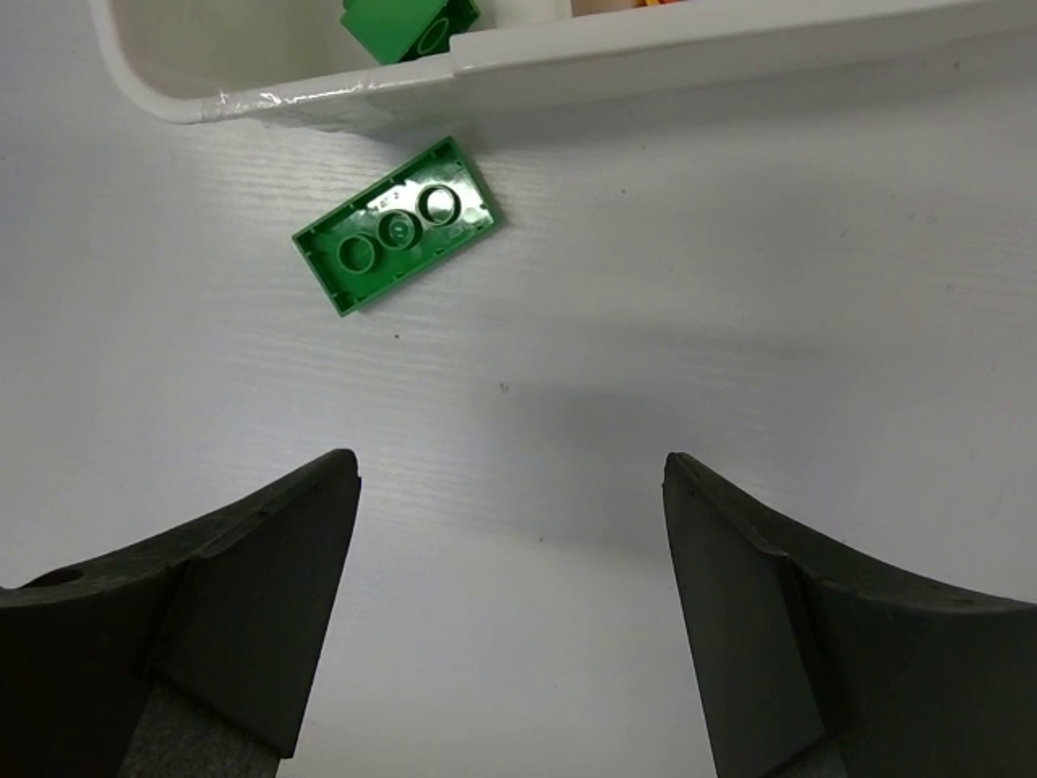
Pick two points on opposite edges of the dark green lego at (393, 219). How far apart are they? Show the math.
Actual size ≈ 3.1 cm
Endpoints: (374, 187), (424, 268)
Size in pixels = sqrt((424 - 374)^2 + (268 - 187)^2) = 95 px
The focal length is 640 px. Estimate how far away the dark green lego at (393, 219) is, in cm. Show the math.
Distance from the camera = focal length * actual size / size in pixels = 640 * 3.1 / 95 = 20.9 cm
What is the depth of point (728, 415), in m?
0.230
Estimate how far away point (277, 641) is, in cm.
10.4
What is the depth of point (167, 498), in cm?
25.3
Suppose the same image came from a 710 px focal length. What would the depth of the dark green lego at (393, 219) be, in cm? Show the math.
Distance from the camera = focal length * actual size / size in pixels = 710 * 3.1 / 95 = 23.2 cm
